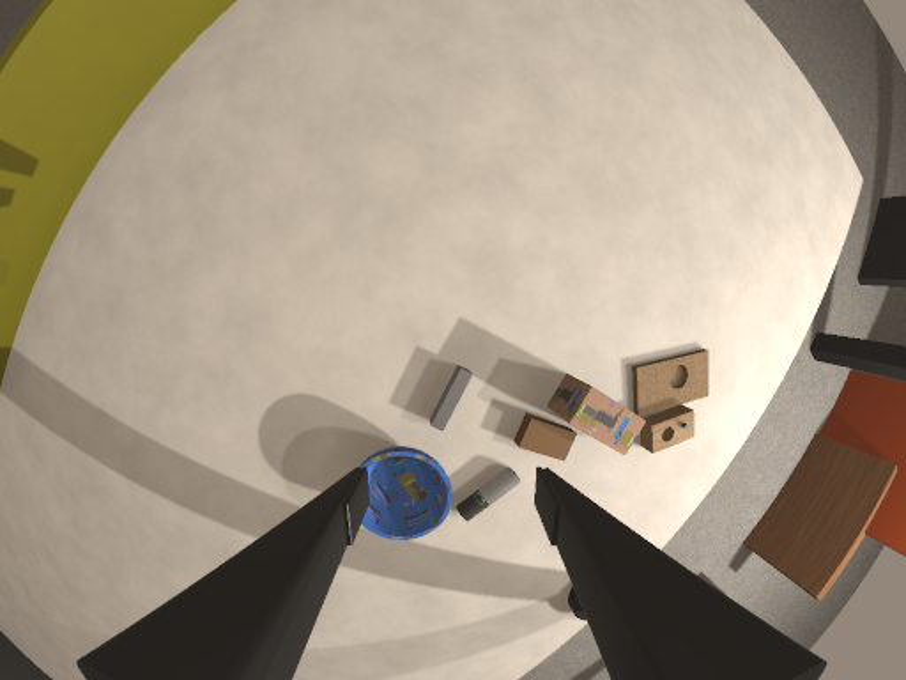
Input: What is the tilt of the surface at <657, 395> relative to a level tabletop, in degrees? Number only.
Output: 0
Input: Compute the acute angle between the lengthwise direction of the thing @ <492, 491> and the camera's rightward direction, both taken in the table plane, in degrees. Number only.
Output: 38
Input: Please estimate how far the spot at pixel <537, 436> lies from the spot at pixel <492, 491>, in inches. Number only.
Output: 2.8
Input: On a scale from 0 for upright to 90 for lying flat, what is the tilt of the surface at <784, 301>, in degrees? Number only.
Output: 90
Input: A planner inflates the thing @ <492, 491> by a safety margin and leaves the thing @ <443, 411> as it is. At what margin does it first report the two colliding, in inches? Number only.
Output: 3.1
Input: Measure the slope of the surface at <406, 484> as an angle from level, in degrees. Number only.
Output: 0
